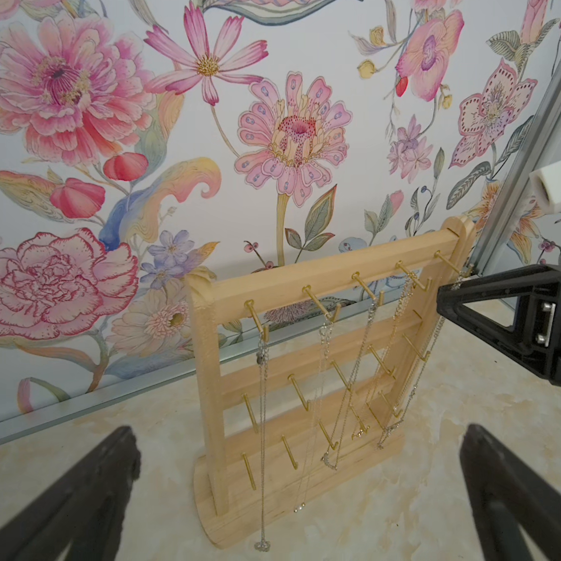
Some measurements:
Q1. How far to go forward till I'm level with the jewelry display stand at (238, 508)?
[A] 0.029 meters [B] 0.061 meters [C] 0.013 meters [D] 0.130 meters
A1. D

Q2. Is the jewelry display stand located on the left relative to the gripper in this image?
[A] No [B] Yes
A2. B

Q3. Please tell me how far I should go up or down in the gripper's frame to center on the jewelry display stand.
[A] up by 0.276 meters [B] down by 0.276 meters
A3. B

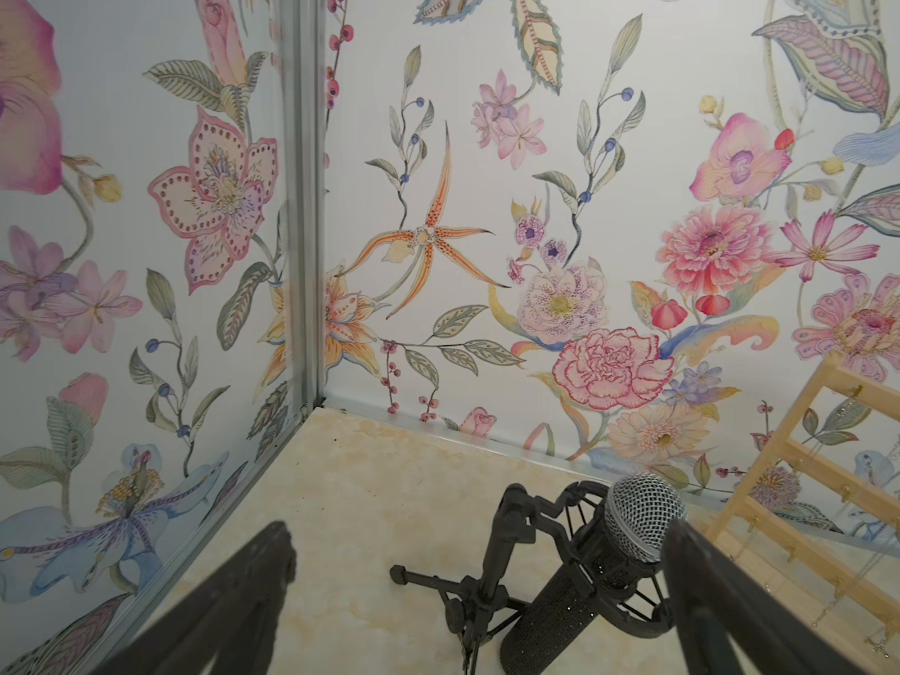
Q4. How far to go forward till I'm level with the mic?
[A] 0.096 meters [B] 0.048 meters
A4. A

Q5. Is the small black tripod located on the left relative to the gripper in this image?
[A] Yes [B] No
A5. B

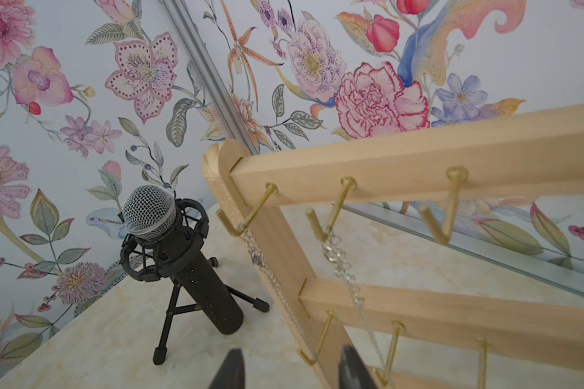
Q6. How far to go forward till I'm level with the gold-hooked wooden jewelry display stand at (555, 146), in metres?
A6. 0.026 meters

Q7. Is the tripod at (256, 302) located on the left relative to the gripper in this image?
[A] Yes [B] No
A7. A

